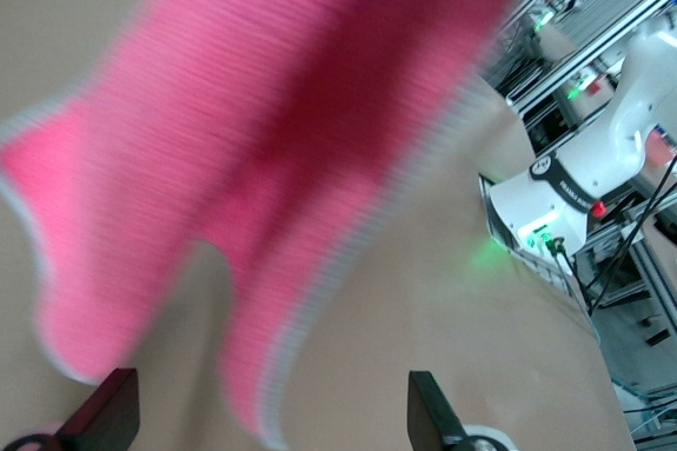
In the wrist view, how should the gripper be shifted to sit in line with the pink towel at pixel [257, 117] in cm? 0.4 cm to the left; 9.2 cm up
what is distance of the pink towel at pixel [257, 117] to the camera
(in cm) 13.8 cm
